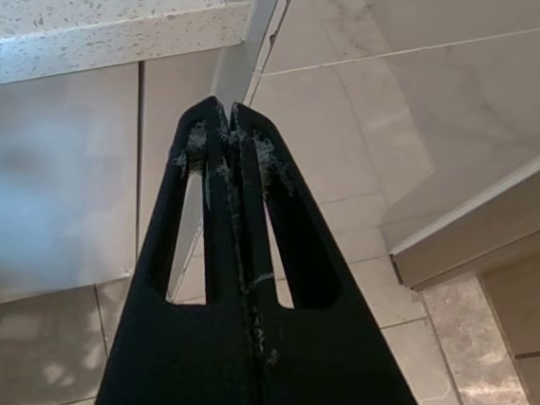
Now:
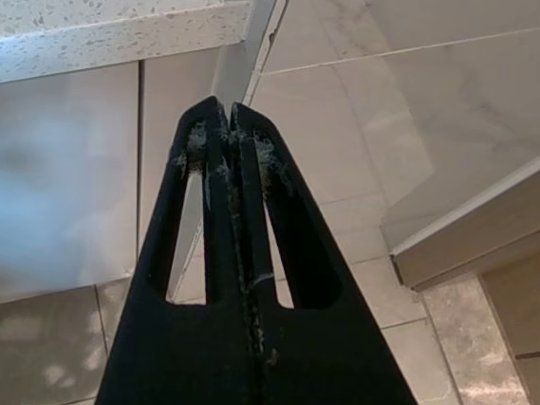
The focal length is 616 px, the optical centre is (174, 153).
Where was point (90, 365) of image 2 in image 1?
[89, 364]
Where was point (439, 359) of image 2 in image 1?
[439, 359]
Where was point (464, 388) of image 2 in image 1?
[463, 387]
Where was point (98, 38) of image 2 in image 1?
[98, 39]
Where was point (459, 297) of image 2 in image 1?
[459, 297]
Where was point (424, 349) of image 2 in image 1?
[424, 349]
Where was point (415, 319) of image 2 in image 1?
[414, 318]
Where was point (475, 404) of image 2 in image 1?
[475, 404]
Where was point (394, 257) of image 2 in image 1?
[393, 257]
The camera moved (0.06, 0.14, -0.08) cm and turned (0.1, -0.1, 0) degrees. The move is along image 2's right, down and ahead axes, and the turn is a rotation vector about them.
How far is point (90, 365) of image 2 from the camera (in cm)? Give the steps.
Same point in image 1: (89, 364)
Lens distortion: small
With the camera's turn undone = (89, 364) rotated by (-0.1, 0.1, 0) degrees = (90, 365)
Disparity in x = 90 − 90 = 0 px, too small to triangulate
Depth ≈ 98.2 cm
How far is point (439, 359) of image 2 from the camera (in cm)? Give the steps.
Same point in image 1: (439, 359)
Lens distortion: small
With the camera's turn undone = (439, 359) rotated by (-0.1, 0.1, 0) degrees = (440, 360)
Disparity in x = 440 − 439 = 1 px, too small to triangulate
Depth ≈ 103.2 cm
